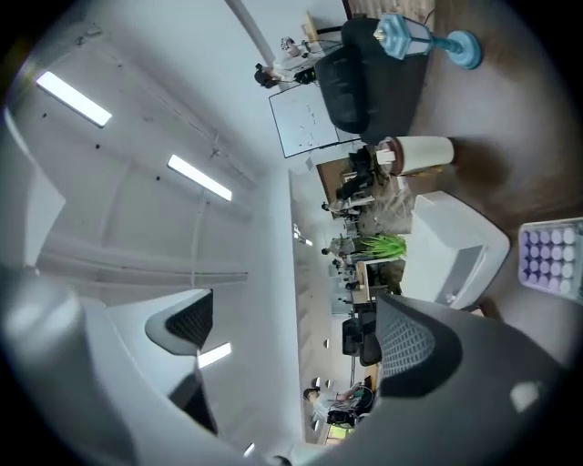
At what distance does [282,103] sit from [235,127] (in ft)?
3.861

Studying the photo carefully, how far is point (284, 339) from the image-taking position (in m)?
2.471

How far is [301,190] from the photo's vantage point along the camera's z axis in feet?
15.942

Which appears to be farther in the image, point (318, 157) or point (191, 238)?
point (318, 157)

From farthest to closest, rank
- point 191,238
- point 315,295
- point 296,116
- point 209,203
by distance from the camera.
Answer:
1. point 315,295
2. point 209,203
3. point 191,238
4. point 296,116

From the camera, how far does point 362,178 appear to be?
2212mm

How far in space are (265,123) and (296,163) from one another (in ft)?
4.457

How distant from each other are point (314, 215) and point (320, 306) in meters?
4.374

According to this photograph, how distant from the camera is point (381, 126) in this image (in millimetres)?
423

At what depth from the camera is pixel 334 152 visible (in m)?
3.132

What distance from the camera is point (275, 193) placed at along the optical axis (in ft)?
11.554

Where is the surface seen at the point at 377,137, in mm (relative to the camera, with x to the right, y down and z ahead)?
(374, -398, 481)

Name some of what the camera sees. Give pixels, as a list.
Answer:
- calculator (552, 260)

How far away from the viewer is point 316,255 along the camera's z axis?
677.9 centimetres

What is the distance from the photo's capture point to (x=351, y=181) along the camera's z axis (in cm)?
226.5

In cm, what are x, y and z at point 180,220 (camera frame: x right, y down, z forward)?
(-189.1, -13.3, 195.7)

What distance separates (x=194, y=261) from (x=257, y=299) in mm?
1811

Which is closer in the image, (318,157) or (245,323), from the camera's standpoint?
(245,323)
